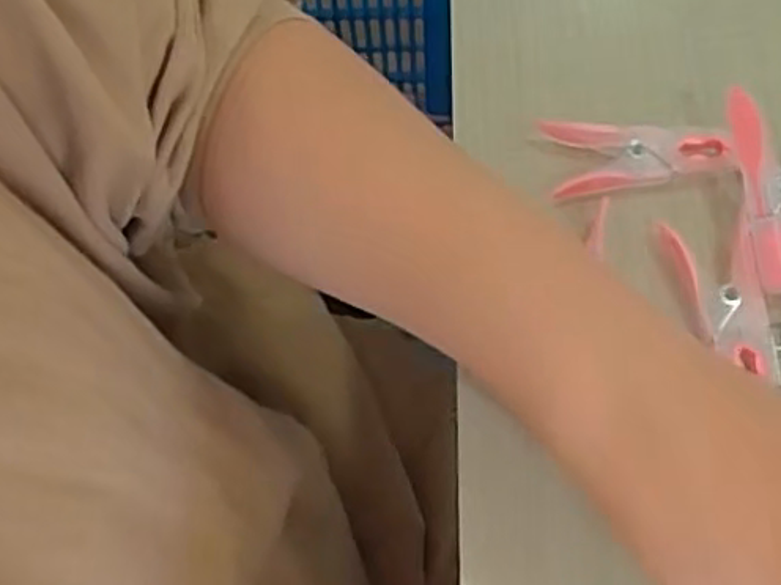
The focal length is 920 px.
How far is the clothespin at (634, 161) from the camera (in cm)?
36.7
